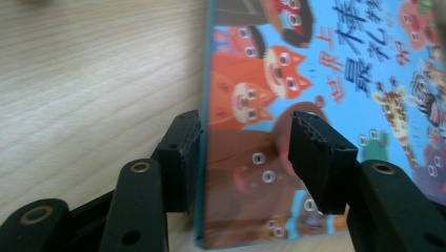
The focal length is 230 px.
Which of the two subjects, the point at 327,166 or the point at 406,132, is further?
the point at 406,132

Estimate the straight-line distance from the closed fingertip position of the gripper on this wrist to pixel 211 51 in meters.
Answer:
0.04

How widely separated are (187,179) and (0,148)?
0.07 m

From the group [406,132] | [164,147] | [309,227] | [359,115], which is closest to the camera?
[164,147]

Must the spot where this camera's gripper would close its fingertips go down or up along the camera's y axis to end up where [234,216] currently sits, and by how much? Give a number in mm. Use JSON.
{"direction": "down", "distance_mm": 36}

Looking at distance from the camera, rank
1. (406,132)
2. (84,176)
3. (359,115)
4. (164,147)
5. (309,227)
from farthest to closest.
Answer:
(406,132) → (359,115) → (309,227) → (84,176) → (164,147)

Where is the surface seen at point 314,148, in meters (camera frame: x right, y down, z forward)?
(0.032, 0.008, 0.079)

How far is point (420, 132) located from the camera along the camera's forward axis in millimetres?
186

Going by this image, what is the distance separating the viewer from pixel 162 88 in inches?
4.37

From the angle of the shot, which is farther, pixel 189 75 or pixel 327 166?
pixel 189 75

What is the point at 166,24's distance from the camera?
118 mm

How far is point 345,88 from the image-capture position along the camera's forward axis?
152 mm

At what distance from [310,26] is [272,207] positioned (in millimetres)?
116

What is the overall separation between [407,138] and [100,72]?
0.702 ft

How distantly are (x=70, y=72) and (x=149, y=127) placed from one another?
0.128 feet

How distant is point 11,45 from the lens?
0.282 ft

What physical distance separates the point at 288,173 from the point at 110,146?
82 mm

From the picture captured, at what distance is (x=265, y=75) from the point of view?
12.0cm

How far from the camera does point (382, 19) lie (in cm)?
18.9

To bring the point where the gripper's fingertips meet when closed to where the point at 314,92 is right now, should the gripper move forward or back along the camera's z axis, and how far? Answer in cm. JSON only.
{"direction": "forward", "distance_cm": 2.4}

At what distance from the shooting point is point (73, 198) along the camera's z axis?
0.09m

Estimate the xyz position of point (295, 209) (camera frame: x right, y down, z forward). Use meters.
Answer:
(0.035, 0.040, 0.110)

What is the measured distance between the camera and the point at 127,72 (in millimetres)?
105

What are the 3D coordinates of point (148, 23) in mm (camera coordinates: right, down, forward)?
(-37, -51, 113)

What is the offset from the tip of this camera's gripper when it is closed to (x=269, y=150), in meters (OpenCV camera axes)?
(0.012, 0.010, -0.003)

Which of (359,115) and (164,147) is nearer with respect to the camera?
(164,147)

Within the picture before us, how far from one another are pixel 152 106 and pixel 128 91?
0.039 ft
